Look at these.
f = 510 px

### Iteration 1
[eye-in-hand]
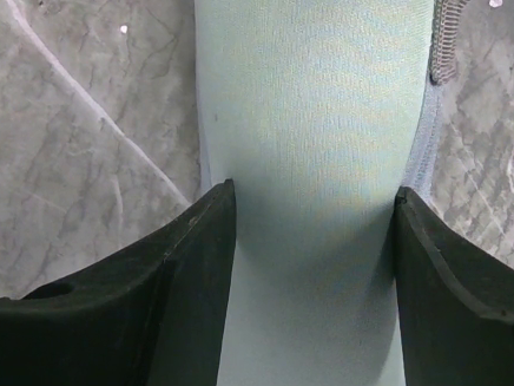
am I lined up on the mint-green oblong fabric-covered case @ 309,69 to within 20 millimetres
Nope


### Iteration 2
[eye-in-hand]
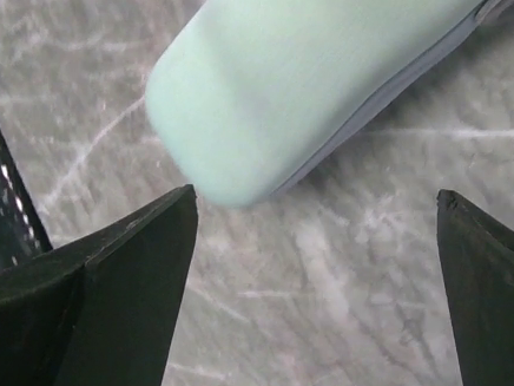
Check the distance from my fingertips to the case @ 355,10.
58 millimetres


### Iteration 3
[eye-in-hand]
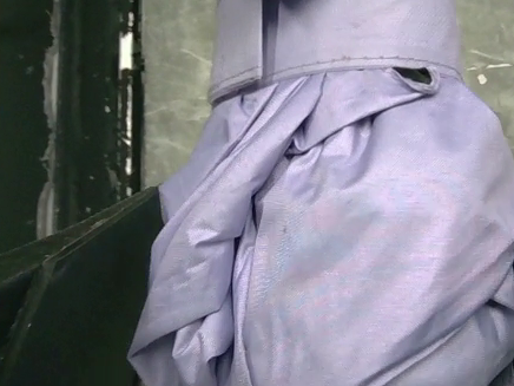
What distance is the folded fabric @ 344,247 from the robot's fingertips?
53 millimetres

